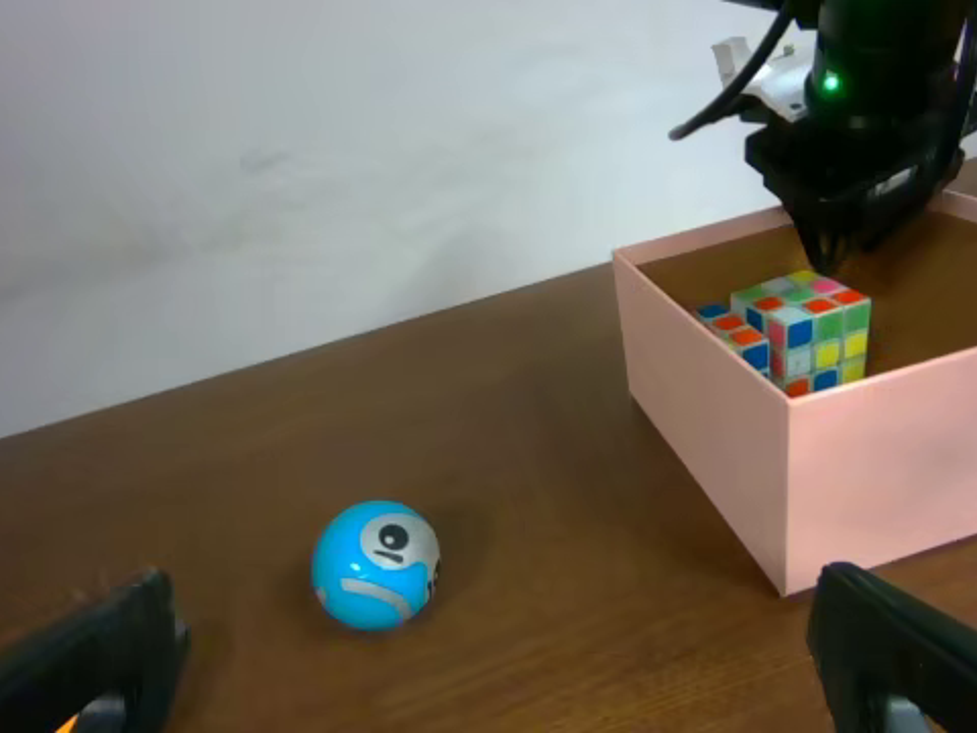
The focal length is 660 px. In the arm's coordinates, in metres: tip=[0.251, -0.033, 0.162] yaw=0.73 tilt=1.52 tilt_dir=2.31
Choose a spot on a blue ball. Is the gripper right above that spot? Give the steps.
Blue ball: at (375, 550)
Where the gripper would land: below the image
Offset right in the image ≈ -0.080 m
Offset up in the image ≈ 0.144 m
Image right, in the arm's axes = (cos(yaw), sin(yaw)) = (cos(0.73), sin(0.73)) = (0.745, 0.667)
Image up, in the arm's axes = (-sin(yaw), cos(yaw)) = (-0.667, 0.745)
Move = offset right · image right + offset up · image up = -0.080 · (0.745, 0.667) + 0.144 · (-0.667, 0.745) = (-0.156, 0.054) m
Target = tip + move = (0.251, -0.033) + (-0.156, 0.054) = (0.095, 0.021) m
Distance to move = √((-0.156)² + 0.054²) = 0.165 m
Lined up (within 0.02 m)? 0.165 ≥ 0.02, so no
